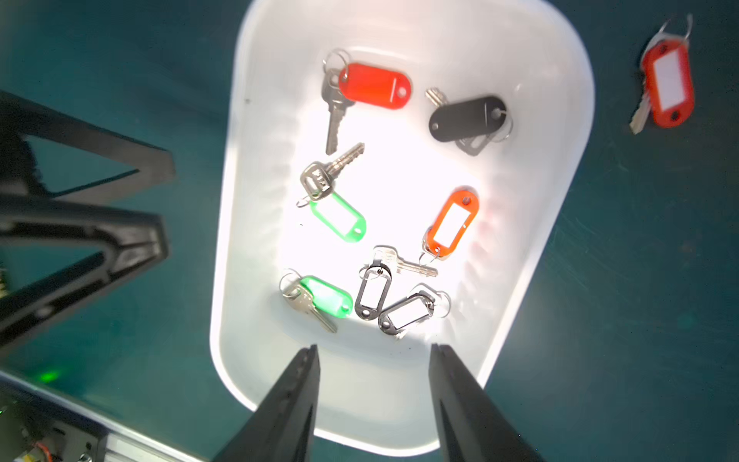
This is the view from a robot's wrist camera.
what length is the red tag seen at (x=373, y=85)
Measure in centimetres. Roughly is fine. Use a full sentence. The real-world length of the red tag seen at (x=373, y=85) comes to approximately 5 centimetres.
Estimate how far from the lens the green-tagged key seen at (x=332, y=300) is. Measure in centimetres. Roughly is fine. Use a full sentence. From the look of it, the green-tagged key seen at (x=332, y=300) is 21 centimetres from the camera.
